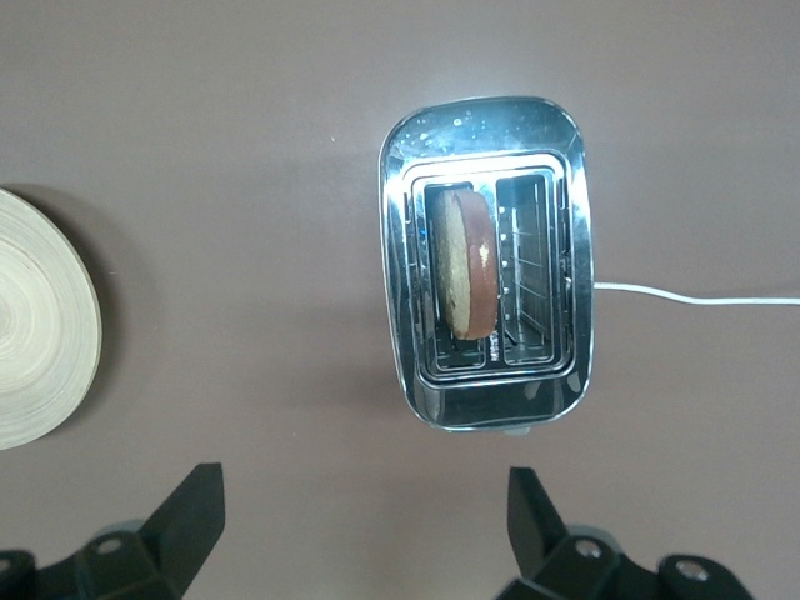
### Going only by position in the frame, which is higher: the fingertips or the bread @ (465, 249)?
the bread @ (465, 249)

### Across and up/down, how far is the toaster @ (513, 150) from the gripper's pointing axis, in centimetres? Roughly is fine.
9 centimeters right, then 15 centimeters up

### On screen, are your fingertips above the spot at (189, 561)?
yes

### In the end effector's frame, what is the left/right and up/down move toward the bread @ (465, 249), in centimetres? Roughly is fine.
5 centimeters right, then 8 centimeters up

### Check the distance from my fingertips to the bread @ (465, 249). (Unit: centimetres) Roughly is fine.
18 centimeters

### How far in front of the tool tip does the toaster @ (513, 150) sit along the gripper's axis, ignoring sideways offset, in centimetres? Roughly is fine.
20 centimeters

